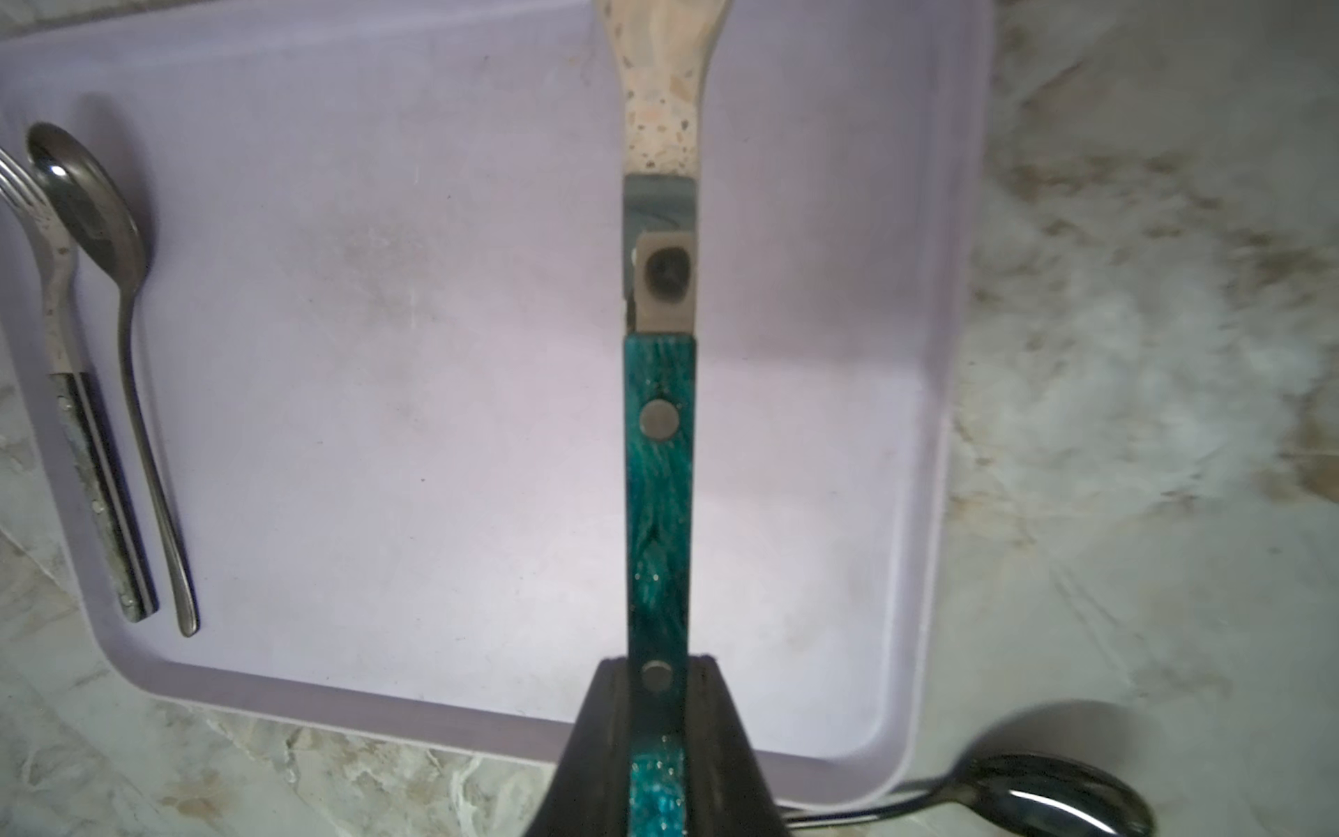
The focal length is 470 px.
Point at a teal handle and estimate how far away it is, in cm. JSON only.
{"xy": [648, 675], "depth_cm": 8.5}
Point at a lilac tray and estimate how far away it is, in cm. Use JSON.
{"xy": [365, 161], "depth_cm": 17.0}
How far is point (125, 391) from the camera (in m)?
0.210
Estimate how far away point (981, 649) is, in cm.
16.8
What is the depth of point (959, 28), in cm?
13.2
